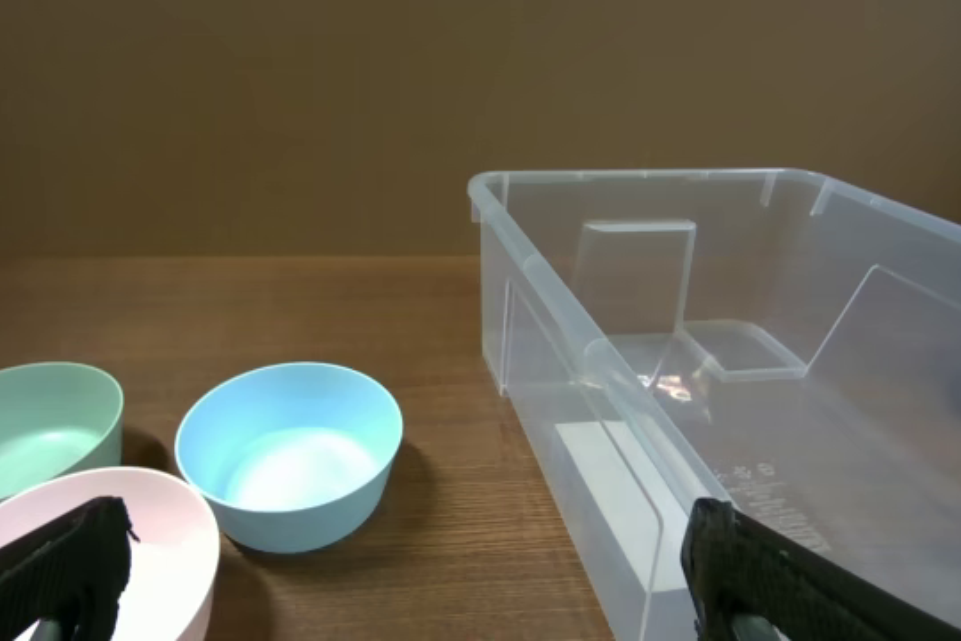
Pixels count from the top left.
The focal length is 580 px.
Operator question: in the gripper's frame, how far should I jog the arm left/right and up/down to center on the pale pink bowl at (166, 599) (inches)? Left by 4.4 inches / down by 6.2 inches
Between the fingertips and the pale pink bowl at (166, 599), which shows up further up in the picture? The fingertips
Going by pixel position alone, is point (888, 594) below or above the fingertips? Below
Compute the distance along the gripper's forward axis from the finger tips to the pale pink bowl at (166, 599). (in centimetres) 11.0 centimetres
